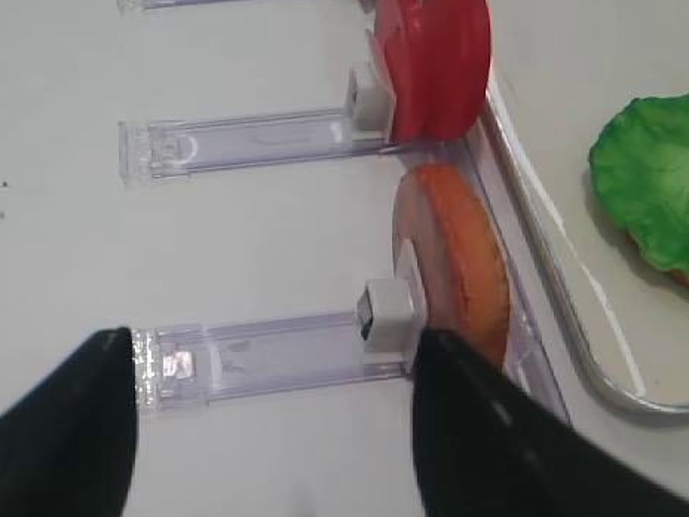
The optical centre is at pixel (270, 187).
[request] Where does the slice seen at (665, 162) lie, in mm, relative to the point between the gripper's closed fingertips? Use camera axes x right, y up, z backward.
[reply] 196, 42, -245
